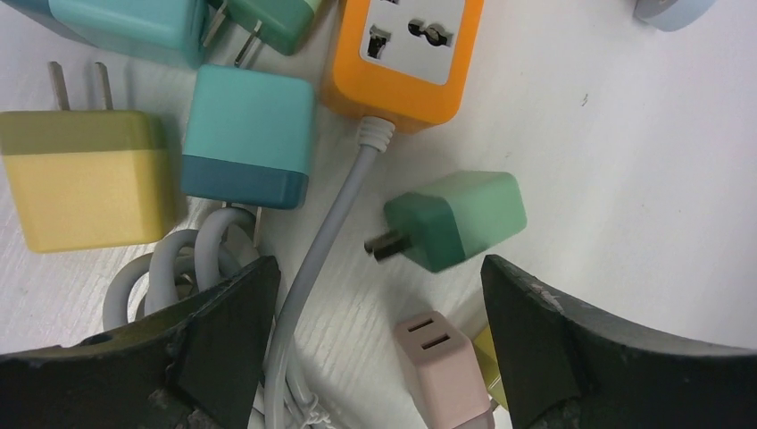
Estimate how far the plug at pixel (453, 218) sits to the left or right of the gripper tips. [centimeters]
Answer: 2.6 centimeters right
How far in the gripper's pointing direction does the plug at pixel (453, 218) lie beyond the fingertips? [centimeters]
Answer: 0.6 centimeters
